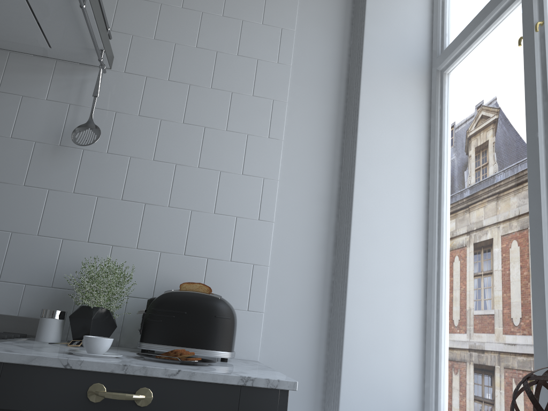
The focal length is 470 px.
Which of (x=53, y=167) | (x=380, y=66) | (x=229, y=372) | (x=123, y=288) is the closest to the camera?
(x=229, y=372)

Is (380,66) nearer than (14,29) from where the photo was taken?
No

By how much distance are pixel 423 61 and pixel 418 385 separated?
127 cm

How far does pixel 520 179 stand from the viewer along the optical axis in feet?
4.46

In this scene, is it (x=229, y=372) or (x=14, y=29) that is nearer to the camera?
(x=229, y=372)

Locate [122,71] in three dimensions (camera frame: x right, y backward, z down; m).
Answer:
(-0.58, -1.83, -0.51)

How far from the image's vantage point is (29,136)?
1705mm

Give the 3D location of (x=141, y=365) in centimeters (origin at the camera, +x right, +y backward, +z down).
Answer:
(-28, -101, 34)

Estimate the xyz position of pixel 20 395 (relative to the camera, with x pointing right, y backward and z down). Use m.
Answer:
(-0.51, -0.96, 0.39)

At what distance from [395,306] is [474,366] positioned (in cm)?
33

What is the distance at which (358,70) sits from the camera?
6.34 feet

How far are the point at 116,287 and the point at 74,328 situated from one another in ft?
0.56

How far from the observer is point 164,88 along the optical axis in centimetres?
184

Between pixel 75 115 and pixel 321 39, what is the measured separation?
1040 millimetres

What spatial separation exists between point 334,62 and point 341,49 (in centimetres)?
7

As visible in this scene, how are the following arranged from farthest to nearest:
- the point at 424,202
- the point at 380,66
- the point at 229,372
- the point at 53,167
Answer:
the point at 380,66 > the point at 424,202 > the point at 53,167 > the point at 229,372

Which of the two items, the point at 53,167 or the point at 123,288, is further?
the point at 53,167

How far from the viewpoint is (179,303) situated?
144 cm

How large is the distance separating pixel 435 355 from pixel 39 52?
5.87 ft

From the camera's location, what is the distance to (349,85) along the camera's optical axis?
77.7 inches

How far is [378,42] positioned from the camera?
6.41 ft

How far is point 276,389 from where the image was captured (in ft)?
3.44

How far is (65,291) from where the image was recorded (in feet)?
5.25
